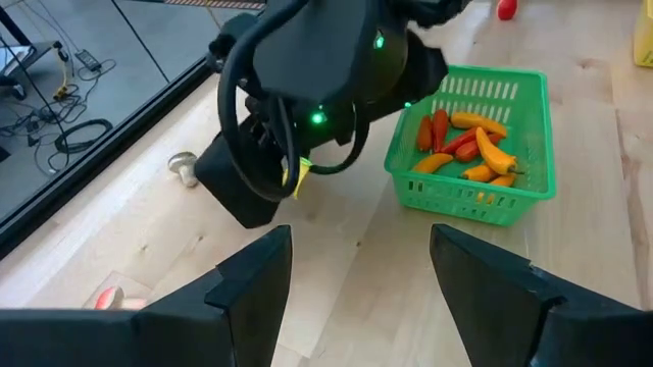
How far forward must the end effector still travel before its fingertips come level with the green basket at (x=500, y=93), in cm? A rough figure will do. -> 23
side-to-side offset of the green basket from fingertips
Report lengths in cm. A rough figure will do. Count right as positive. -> 15
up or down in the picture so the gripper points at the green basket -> up
